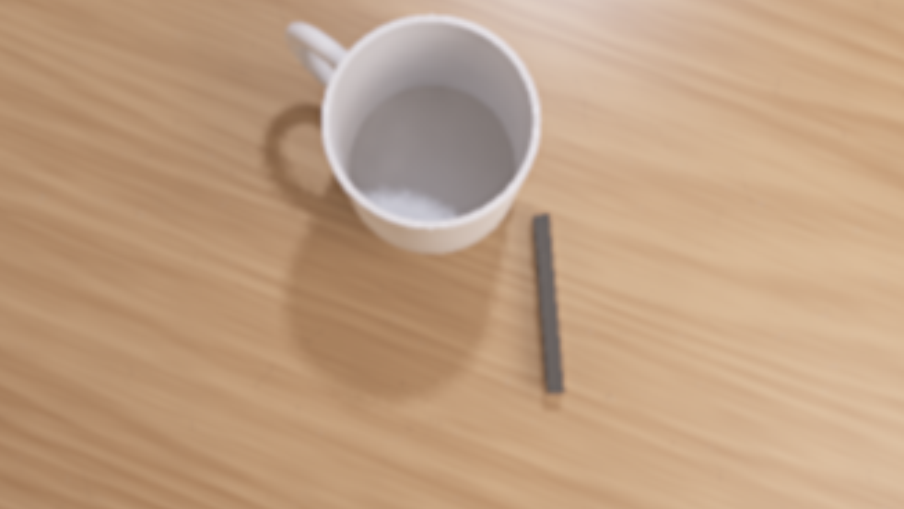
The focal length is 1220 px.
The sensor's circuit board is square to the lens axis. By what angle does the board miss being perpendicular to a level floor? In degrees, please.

83°.

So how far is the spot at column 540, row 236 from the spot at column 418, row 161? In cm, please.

7.6cm.

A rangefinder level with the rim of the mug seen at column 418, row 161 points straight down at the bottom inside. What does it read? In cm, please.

10.9cm.

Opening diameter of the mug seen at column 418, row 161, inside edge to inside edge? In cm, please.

9.1cm.

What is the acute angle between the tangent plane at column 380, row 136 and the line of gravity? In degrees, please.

90°.

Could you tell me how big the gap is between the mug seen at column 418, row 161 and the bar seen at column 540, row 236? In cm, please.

1.3cm.

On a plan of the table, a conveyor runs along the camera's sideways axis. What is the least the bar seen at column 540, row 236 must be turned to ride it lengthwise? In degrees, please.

86°.

